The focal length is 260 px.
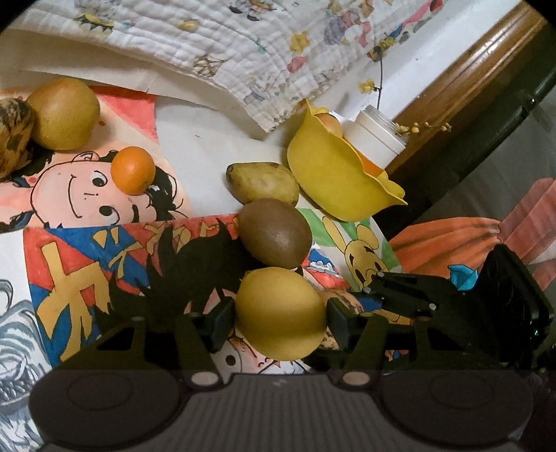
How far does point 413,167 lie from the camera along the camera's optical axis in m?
0.495

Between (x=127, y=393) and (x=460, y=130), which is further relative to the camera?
(x=460, y=130)

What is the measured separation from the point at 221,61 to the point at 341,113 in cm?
30.8

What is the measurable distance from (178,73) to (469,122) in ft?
2.159

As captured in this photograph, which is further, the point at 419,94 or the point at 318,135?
the point at 419,94

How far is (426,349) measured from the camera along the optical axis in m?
0.066

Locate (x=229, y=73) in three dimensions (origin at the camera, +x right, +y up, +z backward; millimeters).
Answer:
(-52, 173, -222)

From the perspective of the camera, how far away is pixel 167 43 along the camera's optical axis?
15.5 centimetres

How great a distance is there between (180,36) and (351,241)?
352 millimetres

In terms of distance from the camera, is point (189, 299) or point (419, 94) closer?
point (189, 299)

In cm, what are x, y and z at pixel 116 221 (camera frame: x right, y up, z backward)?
(-10.8, 1.3, -14.5)

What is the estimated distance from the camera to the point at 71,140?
0.421 feet

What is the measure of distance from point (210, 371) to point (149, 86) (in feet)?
0.827

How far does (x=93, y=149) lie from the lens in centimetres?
16.0

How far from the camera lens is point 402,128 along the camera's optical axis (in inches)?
11.71

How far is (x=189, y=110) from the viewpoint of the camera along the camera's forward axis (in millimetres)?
265

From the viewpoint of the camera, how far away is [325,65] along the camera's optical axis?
0.269 m

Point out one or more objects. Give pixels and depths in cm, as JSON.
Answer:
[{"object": "cartoon-print mat", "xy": [104, 250], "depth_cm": 12.7}, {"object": "round yellow fruit", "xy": [280, 315], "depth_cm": 12.8}, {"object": "potato", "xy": [262, 183], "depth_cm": 23.0}, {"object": "white jar", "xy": [377, 134], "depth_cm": 30.3}]
